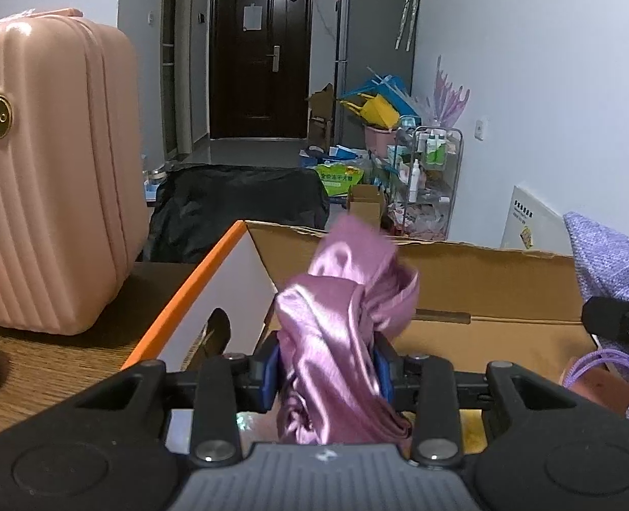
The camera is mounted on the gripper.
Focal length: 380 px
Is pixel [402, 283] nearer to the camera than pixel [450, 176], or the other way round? Pixel [402, 283]
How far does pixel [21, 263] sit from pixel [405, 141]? Approximately 1.88 m
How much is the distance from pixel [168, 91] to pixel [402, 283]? Approximately 3.65 m
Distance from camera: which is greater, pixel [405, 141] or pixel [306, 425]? Pixel [405, 141]
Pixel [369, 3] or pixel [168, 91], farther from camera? Pixel [168, 91]
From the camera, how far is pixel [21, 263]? Approximately 0.20 m
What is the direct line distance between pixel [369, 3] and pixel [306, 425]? Approximately 2.81 m
